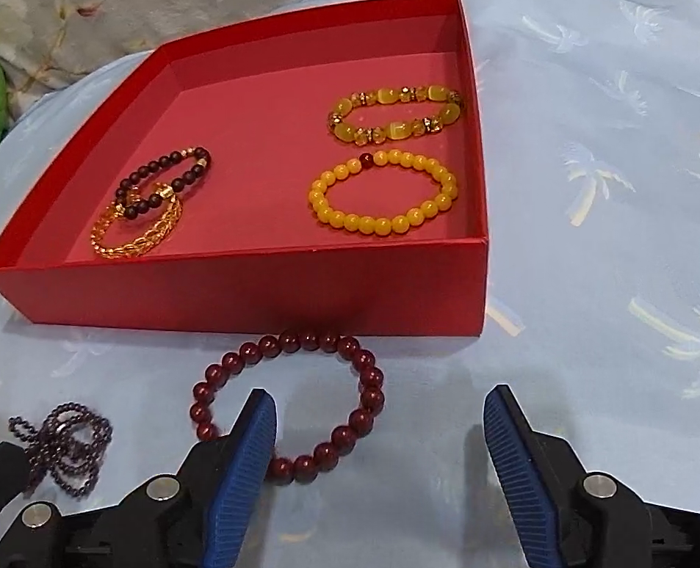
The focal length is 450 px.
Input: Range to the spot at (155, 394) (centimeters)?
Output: ~16.7cm
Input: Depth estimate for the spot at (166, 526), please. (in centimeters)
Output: ~6.9cm
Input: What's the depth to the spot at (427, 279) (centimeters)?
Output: ~13.3cm
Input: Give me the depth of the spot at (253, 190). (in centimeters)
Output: ~23.5cm
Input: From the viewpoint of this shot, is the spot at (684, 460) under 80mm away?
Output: nope
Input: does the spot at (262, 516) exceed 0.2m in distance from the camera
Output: nope
